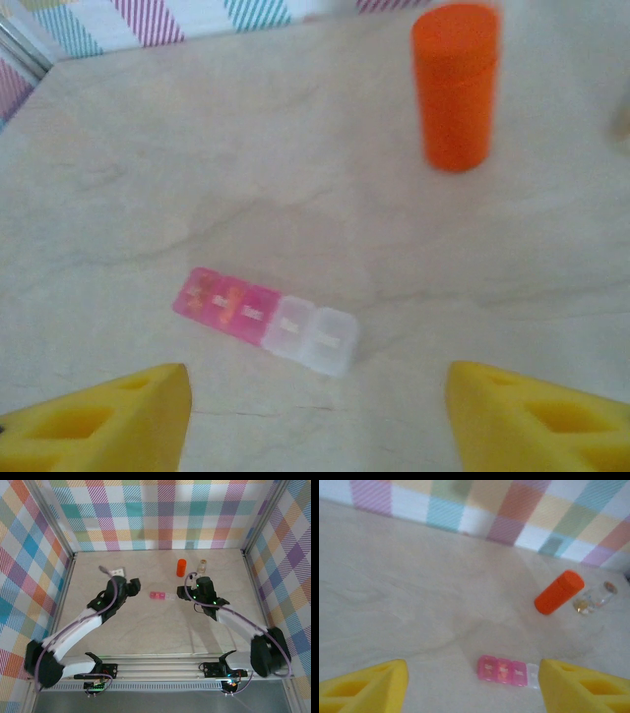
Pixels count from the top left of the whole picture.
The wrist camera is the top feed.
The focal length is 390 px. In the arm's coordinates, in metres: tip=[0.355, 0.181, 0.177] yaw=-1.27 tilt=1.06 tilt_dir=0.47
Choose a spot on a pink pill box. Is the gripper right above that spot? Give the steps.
Pink pill box: pixel (264, 319)
Going straight down, the gripper lands at: (400, 443)
Gap right in the image ≈ -0.080 m
Gap up in the image ≈ 0.077 m
Image right, in the arm's axes = (cos(yaw), sin(yaw)) = (cos(-1.27), sin(-1.27)) = (0.296, -0.955)
Image up, in the arm's axes = (-sin(yaw), cos(yaw)) = (0.955, 0.296)
Move = gap right × image right + gap up × image up = -0.080 × (0.296, -0.955) + 0.077 × (0.955, 0.296) = (0.050, 0.099) m
Target = tip + move = (0.355, 0.181) + (0.050, 0.099) = (0.405, 0.280) m
Length of the move = √(0.050² + 0.099²) = 0.111 m
Lined up (within 0.02 m)? 0.111 ≥ 0.02, so no
